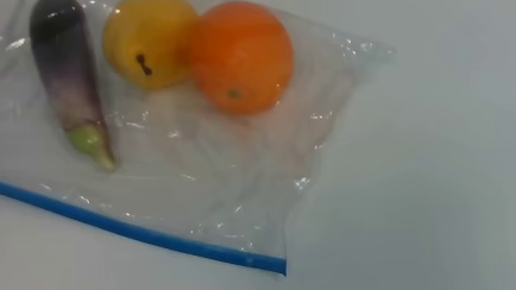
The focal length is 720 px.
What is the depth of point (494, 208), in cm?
46.8
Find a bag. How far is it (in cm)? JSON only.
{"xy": [178, 145], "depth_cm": 52.1}
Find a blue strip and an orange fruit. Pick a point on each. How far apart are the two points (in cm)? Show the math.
Blue strip: at (189, 246), depth ≈ 46.0 cm
Orange fruit: at (241, 50), depth ≈ 49.1 cm
Offset in the image plane ≈ 13.4 cm
Depth offset = 49.1 − 46.0 = 3.1 cm
Distance = √(offset in the image plane² + depth offset²) = √(13.4² + 3.1²) = 13.8 cm
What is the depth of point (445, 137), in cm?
51.1
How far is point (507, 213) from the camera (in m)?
0.464
